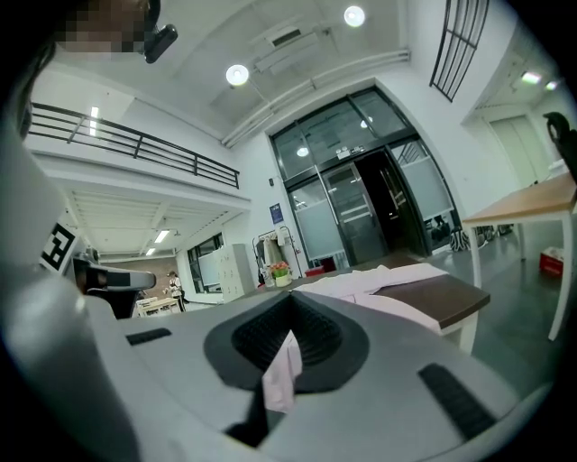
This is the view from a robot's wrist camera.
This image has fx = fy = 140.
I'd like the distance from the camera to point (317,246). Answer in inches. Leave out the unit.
122.2
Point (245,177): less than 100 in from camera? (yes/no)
No
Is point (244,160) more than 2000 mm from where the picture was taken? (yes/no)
Yes
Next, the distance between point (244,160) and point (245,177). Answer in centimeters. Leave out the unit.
59.1
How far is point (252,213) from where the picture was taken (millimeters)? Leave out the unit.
3540
